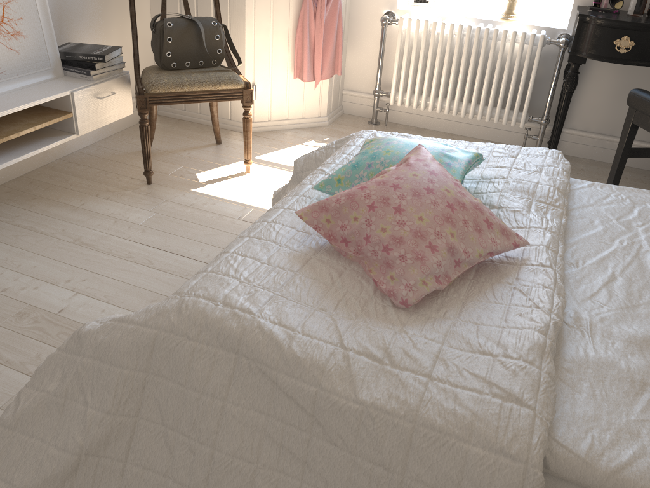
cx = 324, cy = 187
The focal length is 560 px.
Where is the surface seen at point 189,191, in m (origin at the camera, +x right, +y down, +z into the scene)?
(-0.61, 0.02, 2.54)

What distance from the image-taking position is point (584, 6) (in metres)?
2.95

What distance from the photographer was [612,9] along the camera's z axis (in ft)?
9.01

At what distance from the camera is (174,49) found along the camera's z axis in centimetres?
250

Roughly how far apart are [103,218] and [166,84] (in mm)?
635

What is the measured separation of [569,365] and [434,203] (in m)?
0.39

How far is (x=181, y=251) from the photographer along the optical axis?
2095 mm

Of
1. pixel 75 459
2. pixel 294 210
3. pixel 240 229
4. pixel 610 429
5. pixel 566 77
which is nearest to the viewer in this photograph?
pixel 610 429

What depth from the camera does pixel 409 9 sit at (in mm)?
3298

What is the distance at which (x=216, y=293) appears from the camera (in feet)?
3.46

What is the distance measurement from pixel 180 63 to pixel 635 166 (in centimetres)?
252

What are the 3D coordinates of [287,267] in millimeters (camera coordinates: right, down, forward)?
(-77, 165, 1159)

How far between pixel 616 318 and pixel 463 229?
0.34 metres

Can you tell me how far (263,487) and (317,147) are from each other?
7.58ft

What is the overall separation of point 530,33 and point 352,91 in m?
1.12

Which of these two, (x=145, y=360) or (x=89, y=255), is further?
(x=89, y=255)

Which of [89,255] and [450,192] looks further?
[89,255]

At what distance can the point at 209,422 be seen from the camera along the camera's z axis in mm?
965

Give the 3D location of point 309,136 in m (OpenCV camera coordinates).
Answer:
(-0.09, -0.29, 3.26)

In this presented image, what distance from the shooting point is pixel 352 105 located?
364 cm

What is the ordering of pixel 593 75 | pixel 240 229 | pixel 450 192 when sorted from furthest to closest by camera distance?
1. pixel 593 75
2. pixel 240 229
3. pixel 450 192

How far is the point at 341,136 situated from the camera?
3292 mm

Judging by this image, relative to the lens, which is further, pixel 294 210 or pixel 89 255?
pixel 89 255
